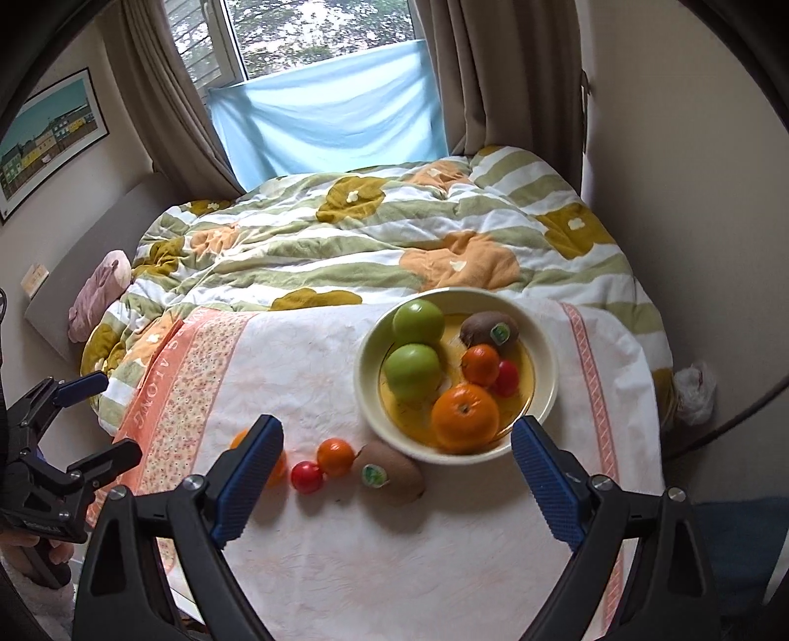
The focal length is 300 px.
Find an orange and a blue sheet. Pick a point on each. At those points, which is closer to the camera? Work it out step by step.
Orange: at (466, 419), depth: about 22.8 cm
Blue sheet: at (325, 114), depth: about 113.8 cm
Depths: 22.8 < 113.8
Closer: orange
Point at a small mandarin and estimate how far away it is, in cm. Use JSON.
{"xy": [481, 365], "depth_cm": 25.3}
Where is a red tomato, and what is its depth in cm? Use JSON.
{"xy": [306, 477], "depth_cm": 24.4}
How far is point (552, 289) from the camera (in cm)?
57.7
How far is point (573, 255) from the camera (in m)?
0.631
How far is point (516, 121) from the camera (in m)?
0.864
